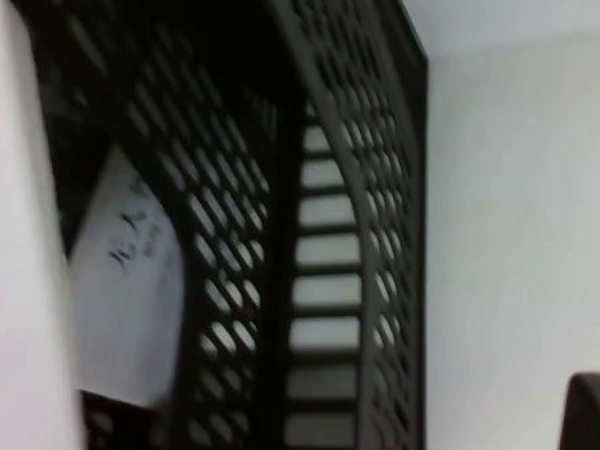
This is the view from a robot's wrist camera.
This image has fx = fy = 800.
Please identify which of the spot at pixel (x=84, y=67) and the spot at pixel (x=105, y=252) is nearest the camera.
Going with the spot at pixel (x=84, y=67).

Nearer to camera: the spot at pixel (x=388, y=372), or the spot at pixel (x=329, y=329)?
The spot at pixel (x=388, y=372).

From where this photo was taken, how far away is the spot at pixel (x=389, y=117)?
Close to 15.2 inches.

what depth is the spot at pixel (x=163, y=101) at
It's roughly 13.9 inches from the lens.

